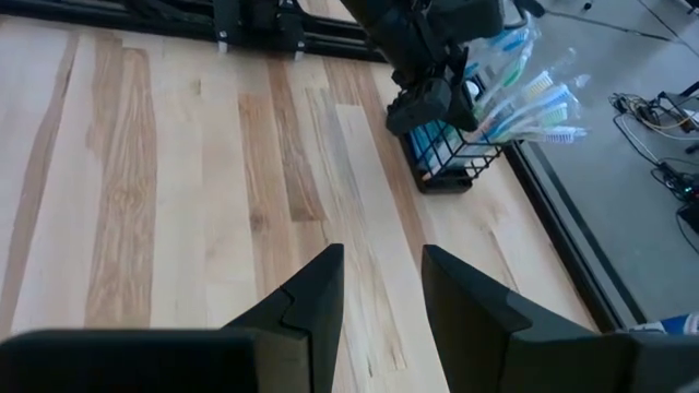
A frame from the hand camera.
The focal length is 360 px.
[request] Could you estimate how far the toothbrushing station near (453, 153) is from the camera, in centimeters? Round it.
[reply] 40 centimeters.
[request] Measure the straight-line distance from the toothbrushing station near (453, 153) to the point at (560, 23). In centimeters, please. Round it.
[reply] 396 centimeters.
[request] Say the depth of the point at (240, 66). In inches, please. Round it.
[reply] 19 inches.
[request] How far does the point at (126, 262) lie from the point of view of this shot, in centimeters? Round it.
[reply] 31 centimeters.
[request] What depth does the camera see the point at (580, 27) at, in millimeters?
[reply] 3519 millimeters.
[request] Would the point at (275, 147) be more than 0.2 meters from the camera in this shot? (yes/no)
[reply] Yes.
